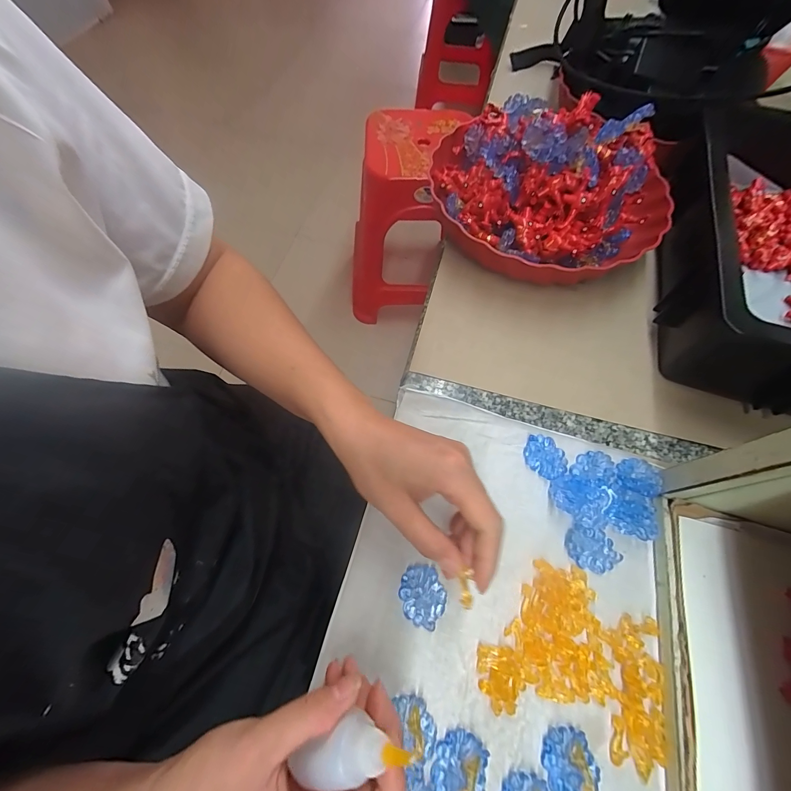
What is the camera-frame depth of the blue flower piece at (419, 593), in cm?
24.4
